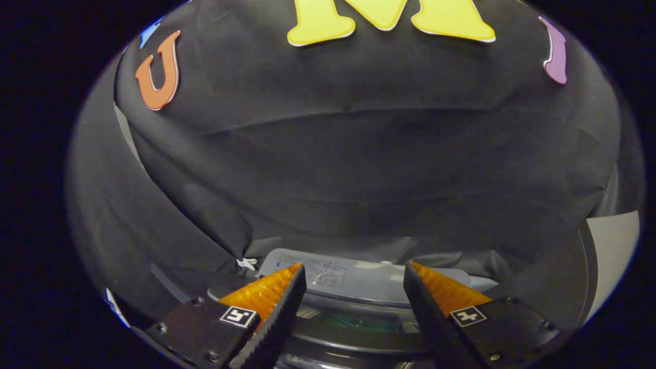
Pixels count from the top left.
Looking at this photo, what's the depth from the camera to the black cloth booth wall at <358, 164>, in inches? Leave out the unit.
17.4
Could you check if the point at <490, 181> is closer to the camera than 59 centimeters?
Yes.
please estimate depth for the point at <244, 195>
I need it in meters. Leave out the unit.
0.638
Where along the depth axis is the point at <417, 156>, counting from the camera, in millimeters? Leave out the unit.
388
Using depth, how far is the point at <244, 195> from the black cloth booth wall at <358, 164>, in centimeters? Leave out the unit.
42.2
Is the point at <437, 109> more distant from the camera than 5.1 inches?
Yes.
